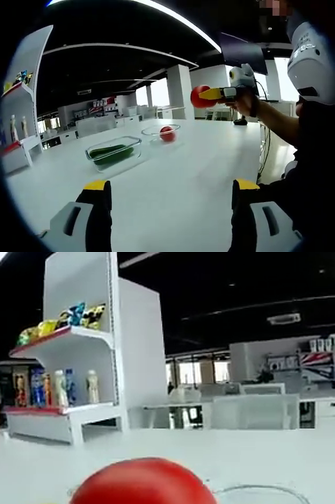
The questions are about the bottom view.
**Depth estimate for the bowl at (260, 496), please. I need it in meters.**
0.340m

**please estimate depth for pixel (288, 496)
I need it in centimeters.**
31.0cm

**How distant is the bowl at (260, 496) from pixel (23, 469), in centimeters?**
70.9cm

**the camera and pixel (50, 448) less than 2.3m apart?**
yep

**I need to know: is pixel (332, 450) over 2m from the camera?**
nope

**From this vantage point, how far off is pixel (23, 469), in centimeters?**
66.2cm

